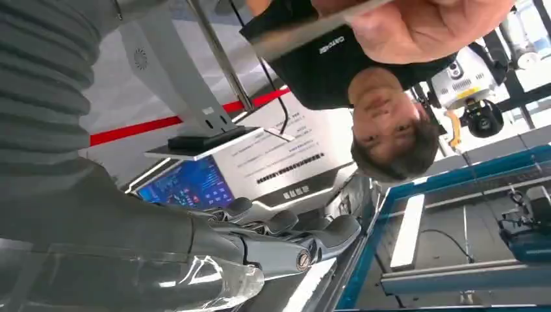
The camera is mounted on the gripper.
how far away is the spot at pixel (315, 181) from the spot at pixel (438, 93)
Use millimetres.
approx 4118 mm
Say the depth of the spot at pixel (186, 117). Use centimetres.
That's 124.1 cm.
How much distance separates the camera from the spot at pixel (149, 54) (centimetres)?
I'd estimate 120.5 cm.
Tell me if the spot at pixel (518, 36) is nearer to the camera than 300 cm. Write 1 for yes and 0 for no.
1
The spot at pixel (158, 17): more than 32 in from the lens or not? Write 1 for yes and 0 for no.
1
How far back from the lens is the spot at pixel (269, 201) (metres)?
Somewhere near 6.241 m.
